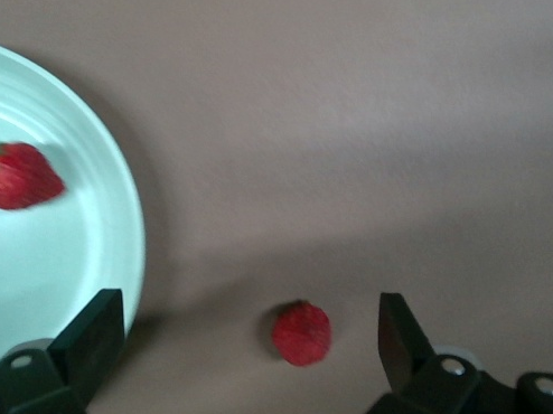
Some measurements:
With the camera turning leftward, would whatever is at the centre of the current view leave the shot earlier or later than the small red strawberry at pixel (12,176)? Answer: earlier
With columns numbered from the right edge, is the column shift that would bring the plate at pixel (5,276) to the centre negative or positive? Answer: negative
If a tool sits on the left side of the small red strawberry at pixel (12,176) in the camera's view and pushes it sideways, will the small red strawberry at pixel (12,176) move away from the gripper? Answer: no
